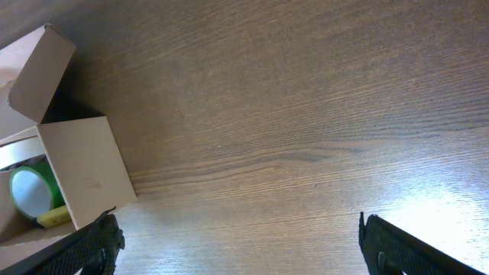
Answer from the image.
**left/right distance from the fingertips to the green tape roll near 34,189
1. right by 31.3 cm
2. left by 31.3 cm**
2

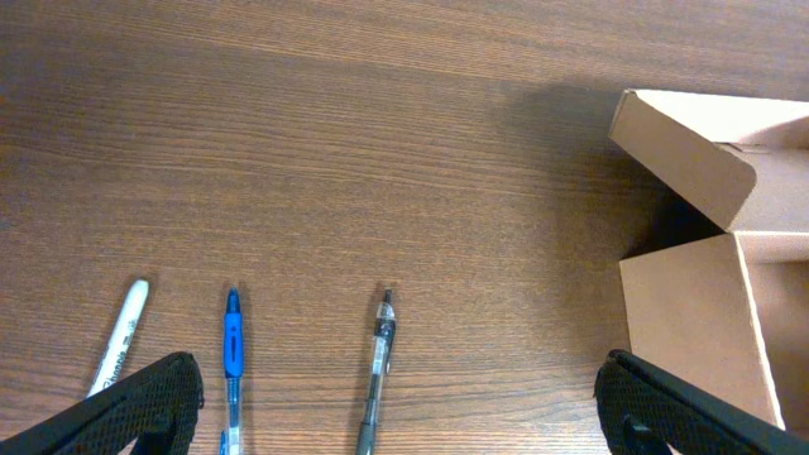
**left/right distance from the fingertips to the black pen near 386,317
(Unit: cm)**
left by 1.3 cm

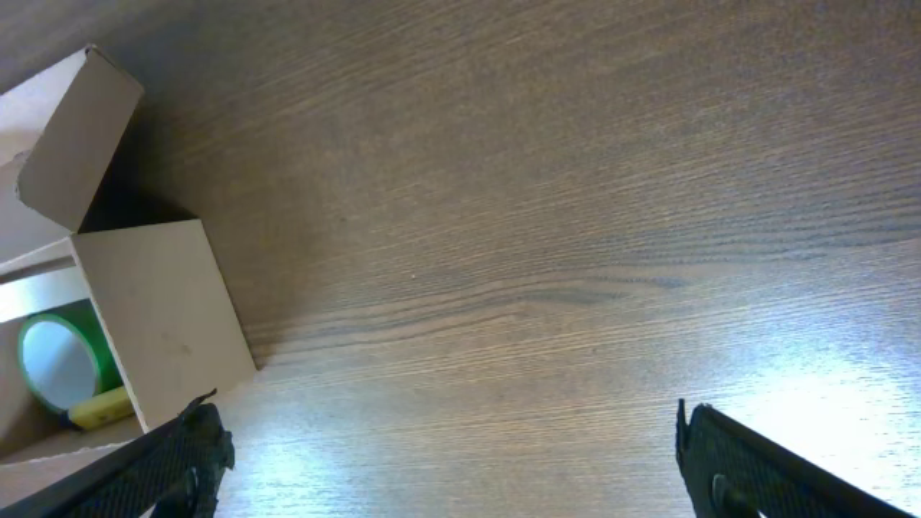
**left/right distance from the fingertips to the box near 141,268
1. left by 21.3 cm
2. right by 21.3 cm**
1

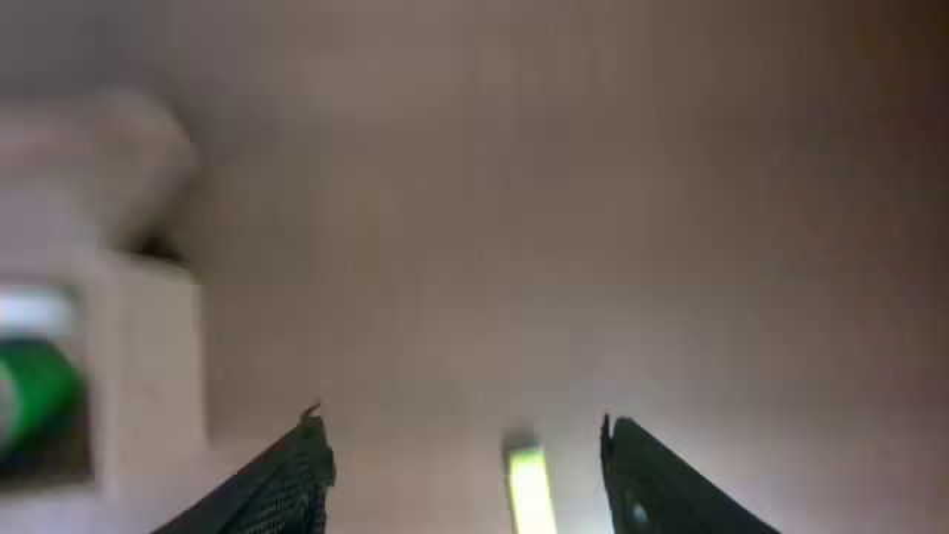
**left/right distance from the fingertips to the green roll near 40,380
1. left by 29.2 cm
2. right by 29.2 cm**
1

